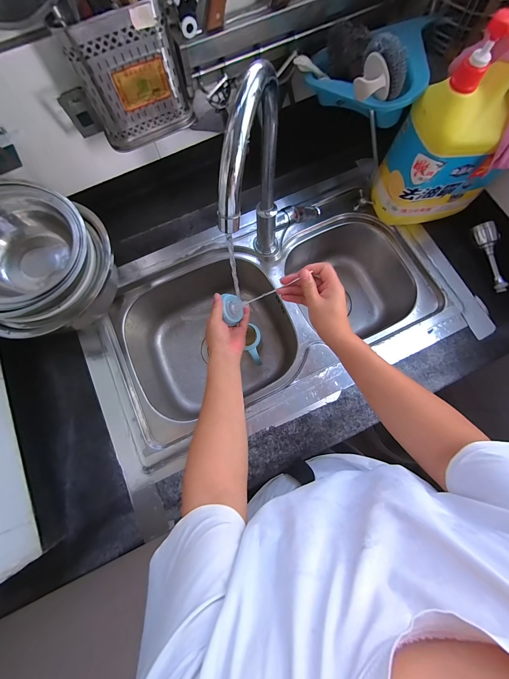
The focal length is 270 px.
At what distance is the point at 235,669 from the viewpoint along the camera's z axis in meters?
0.17

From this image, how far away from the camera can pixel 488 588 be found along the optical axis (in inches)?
6.71

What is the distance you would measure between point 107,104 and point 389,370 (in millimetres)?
571

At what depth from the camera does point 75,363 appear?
56.3 centimetres

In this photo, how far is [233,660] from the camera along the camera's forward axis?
0.17 meters

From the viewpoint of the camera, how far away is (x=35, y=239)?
1.527 ft

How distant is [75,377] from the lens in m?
0.56

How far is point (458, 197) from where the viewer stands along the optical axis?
1.777 feet

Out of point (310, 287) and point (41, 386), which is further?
point (41, 386)

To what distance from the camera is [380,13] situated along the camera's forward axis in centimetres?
51.4

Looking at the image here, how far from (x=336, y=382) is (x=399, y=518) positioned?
32.6cm

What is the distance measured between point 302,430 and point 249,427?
102mm

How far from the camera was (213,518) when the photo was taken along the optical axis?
28.7cm

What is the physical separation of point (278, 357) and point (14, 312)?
1.802 feet

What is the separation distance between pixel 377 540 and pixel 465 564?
0.06 meters

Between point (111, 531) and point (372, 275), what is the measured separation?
2.678 ft

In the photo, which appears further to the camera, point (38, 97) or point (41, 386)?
point (41, 386)

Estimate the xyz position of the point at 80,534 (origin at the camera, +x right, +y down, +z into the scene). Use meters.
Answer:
(-0.309, 0.345, 0.490)

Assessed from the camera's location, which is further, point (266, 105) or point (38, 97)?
point (38, 97)

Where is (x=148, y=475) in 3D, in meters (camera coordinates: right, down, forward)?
(-0.198, 0.251, 0.512)

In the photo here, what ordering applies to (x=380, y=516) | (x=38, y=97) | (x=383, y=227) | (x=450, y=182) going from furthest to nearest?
(x=383, y=227)
(x=450, y=182)
(x=38, y=97)
(x=380, y=516)

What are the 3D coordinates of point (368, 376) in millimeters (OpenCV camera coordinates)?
(160, 51, 384)

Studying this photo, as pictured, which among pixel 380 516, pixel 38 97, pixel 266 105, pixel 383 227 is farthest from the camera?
pixel 383 227
